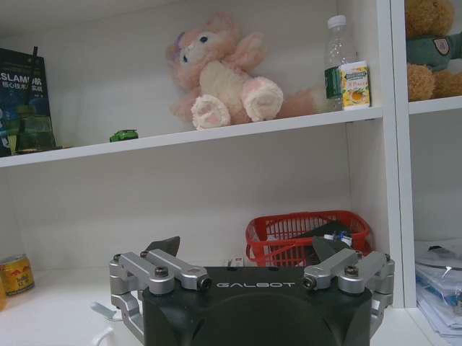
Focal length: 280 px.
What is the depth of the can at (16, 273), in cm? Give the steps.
Real size ≈ 9.4 cm
Edge pixels: (11, 256), (22, 292)
Apparent size = sqrt((22 - 11)^2 + (292 - 256)^2) = 38 px
Depth = focal length * real size / apparent size = 280 * 9.4 / 38 = 69.3 cm
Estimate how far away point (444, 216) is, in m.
0.683
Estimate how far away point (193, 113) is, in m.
0.534
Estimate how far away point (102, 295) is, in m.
0.661
